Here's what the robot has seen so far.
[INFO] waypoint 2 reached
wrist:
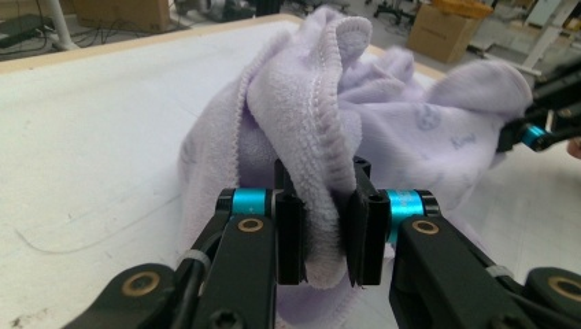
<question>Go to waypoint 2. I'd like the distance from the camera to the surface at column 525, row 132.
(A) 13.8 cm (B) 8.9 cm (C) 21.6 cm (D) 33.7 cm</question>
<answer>(C) 21.6 cm</answer>
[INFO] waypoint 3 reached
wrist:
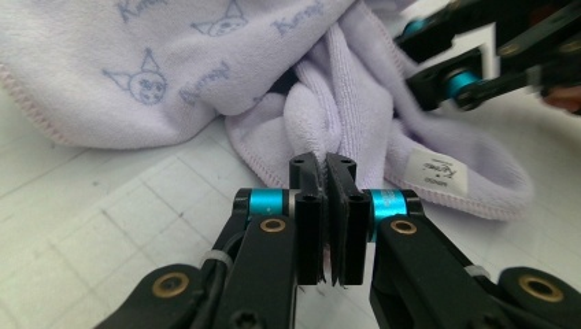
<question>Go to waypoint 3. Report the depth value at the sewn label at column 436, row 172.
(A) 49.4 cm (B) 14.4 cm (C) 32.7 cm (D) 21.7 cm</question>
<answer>(B) 14.4 cm</answer>
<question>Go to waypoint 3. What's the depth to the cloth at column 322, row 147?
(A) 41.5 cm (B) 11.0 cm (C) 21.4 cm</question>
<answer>(B) 11.0 cm</answer>
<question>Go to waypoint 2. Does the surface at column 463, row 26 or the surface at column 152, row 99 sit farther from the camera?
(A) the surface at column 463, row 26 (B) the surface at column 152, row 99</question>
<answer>(A) the surface at column 463, row 26</answer>
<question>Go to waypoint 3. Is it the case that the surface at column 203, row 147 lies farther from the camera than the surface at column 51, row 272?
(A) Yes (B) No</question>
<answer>(A) Yes</answer>
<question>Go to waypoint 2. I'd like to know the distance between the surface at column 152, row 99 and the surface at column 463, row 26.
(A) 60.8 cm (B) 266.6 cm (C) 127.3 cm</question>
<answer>(B) 266.6 cm</answer>
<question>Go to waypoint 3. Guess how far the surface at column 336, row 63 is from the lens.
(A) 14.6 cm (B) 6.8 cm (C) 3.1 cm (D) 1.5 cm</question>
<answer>(A) 14.6 cm</answer>
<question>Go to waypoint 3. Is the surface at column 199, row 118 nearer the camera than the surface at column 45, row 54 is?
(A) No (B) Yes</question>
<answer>(A) No</answer>
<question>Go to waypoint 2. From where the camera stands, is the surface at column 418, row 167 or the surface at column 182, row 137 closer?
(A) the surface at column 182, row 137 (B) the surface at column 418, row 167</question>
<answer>(B) the surface at column 418, row 167</answer>
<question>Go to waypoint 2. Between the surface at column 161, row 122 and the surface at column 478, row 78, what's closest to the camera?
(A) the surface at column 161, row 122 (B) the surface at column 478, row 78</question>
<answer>(B) the surface at column 478, row 78</answer>
